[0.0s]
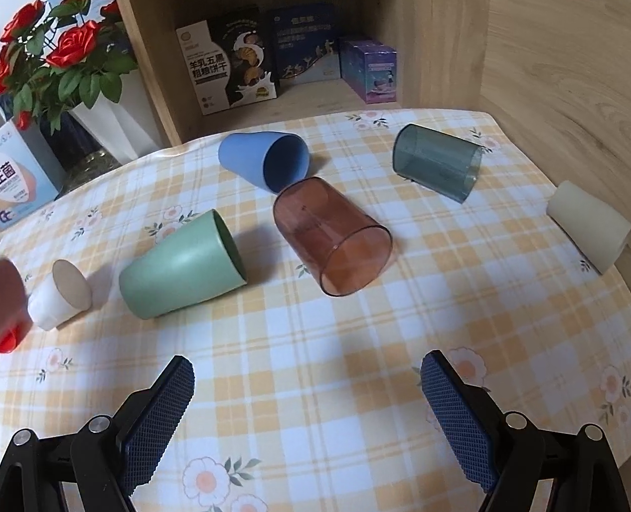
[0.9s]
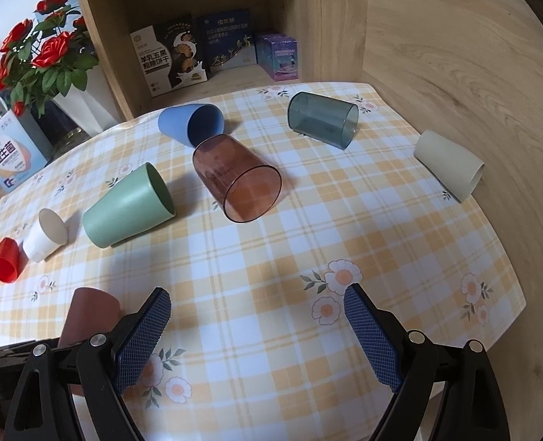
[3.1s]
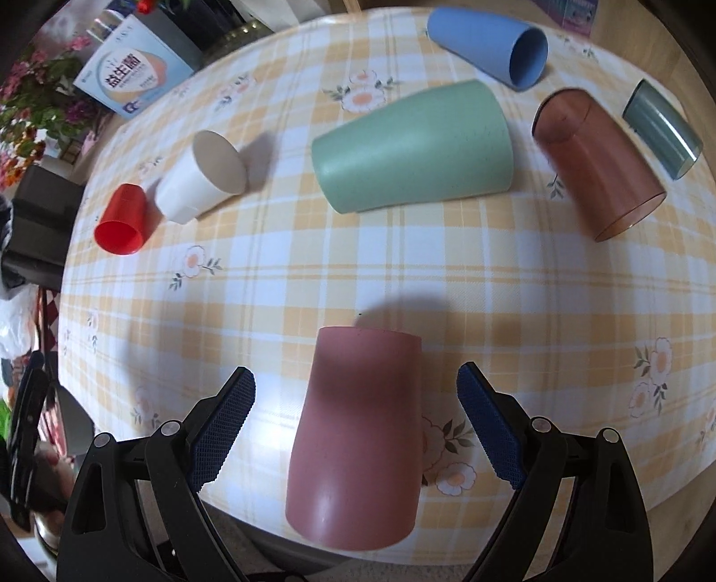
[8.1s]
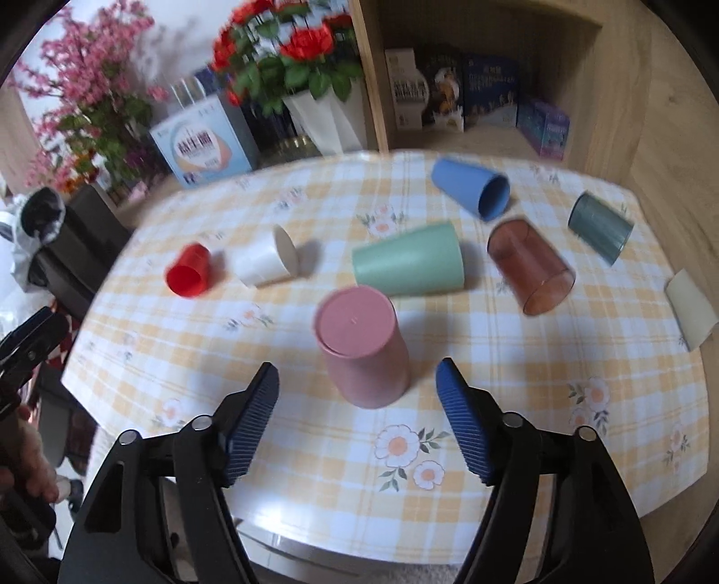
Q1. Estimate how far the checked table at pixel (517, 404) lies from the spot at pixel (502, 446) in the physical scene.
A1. approx. 19.0 cm

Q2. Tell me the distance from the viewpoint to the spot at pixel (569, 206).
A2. approx. 33.6 cm

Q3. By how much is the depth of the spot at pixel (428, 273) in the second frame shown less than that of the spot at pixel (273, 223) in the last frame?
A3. 20.9 cm

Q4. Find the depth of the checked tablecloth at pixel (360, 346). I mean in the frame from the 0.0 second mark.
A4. approx. 23.3 cm

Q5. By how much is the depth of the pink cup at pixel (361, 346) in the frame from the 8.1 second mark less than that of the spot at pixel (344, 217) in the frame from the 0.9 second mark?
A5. 9.6 cm

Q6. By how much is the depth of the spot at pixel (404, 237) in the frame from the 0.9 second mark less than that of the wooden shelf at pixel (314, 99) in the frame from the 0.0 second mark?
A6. 35.5 cm

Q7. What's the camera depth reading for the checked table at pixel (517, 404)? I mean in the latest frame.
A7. approx. 21.1 cm

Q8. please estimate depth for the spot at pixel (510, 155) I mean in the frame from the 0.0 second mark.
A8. approx. 39.5 cm

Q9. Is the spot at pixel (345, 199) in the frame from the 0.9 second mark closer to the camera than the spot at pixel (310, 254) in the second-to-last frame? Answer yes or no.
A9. no

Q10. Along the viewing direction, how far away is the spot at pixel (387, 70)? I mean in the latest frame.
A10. approx. 45.2 cm

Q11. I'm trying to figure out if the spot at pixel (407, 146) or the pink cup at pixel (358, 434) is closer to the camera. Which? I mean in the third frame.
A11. the pink cup at pixel (358, 434)

